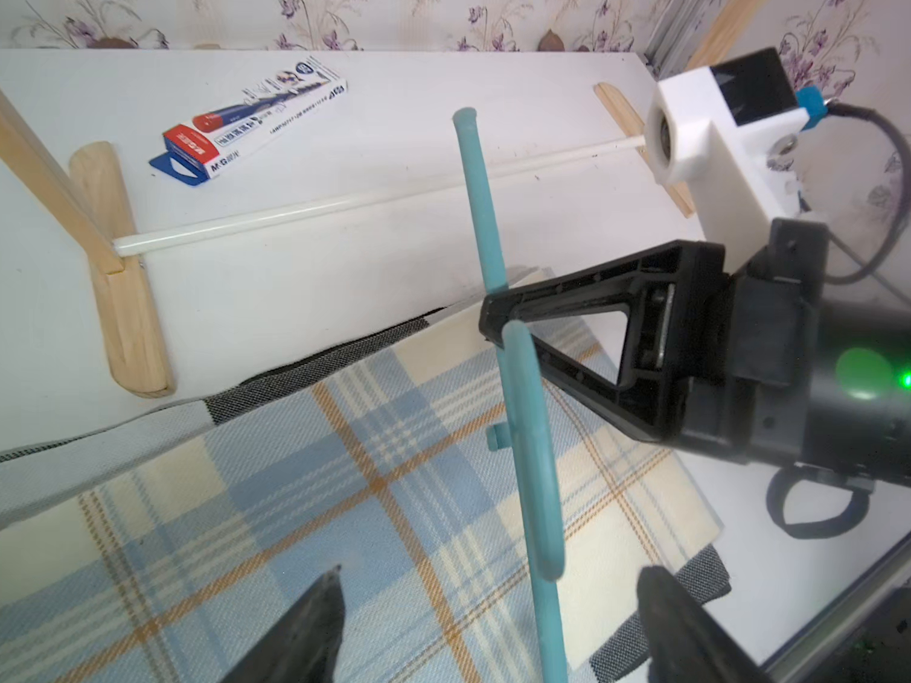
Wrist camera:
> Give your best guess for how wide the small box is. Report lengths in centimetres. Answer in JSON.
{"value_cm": 5.0}
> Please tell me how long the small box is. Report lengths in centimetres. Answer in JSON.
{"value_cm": 19.8}
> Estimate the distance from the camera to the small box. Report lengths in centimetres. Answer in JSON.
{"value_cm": 36.3}
